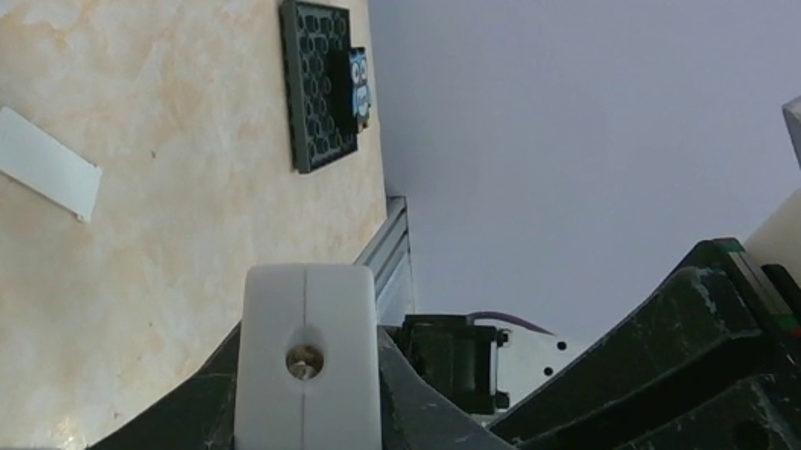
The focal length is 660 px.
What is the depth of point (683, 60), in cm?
65.3
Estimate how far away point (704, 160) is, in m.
0.682
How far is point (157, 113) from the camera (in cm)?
34.7
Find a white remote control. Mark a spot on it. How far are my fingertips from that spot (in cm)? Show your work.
Where the fingertips would meet: pixel (310, 341), depth ≈ 14.9 cm
White remote control: pixel (43, 164), depth ≈ 27.0 cm
Ahead = object depth − fingertip depth = 27.0 − 14.9 = 12.1 cm
Right of the fingertips ≈ -11.0 cm
Down from the fingertips ≈ -5.7 cm
Total distance = √(ahead² + right² + down²) = √(12.1² + (-11.0)² + (-5.7)²) = 17.3 cm
